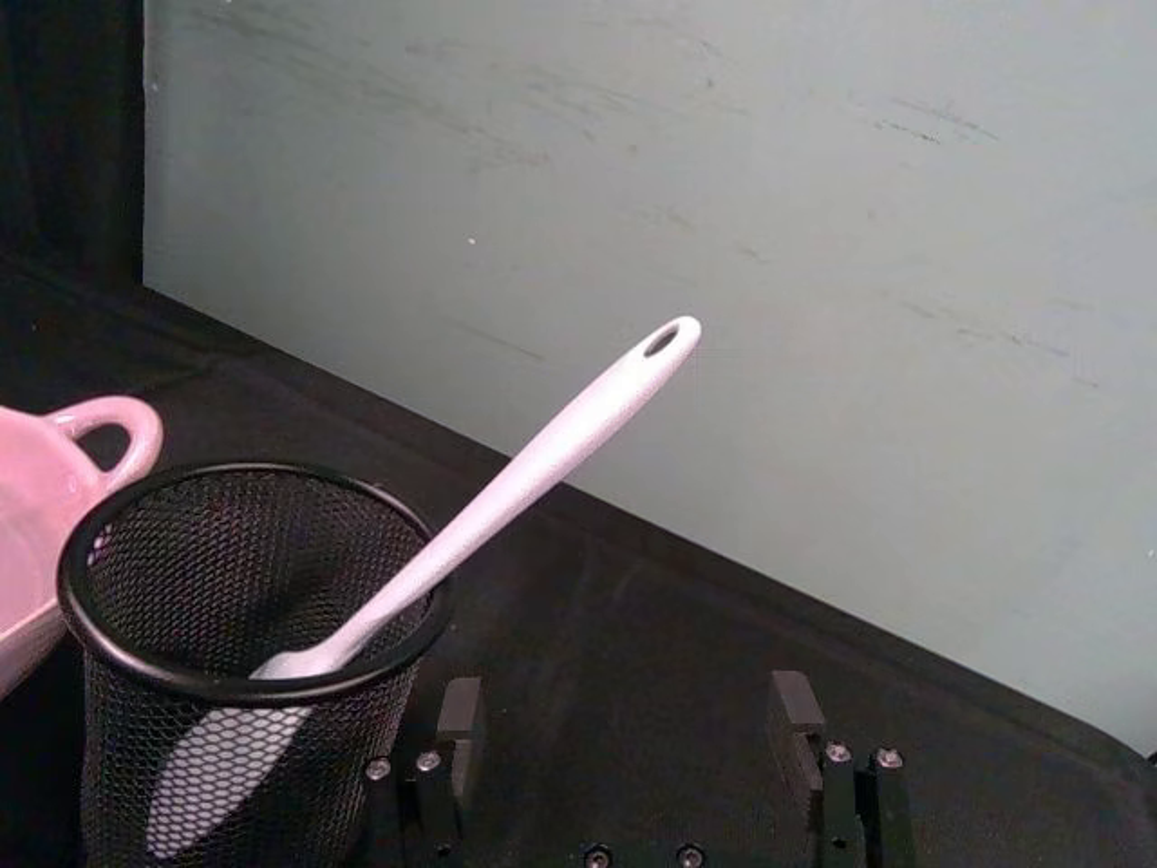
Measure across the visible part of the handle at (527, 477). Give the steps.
Physical size ~ 13.1 cm
Edges: (332, 661), (696, 320)
Apparent size = sqrt((696 - 332)**2 + (661 - 320)**2) = 499 px
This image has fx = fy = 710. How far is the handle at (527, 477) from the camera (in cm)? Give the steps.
Distance = focal length * physical size / apparent size = 710 * 13.1 / 499 = 18.6 cm
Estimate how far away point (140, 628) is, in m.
0.194
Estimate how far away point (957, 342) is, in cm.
63.7
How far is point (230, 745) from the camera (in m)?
0.151
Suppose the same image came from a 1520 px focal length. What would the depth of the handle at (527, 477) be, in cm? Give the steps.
Distance = focal length * physical size / apparent size = 1520 * 13.1 / 499 = 39.9 cm
